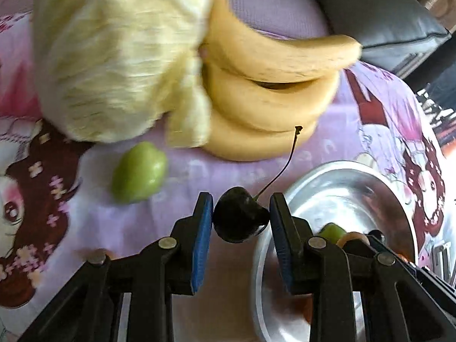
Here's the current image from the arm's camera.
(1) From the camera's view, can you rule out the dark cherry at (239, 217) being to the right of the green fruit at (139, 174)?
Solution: No.
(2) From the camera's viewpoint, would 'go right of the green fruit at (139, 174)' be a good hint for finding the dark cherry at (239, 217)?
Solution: Yes.
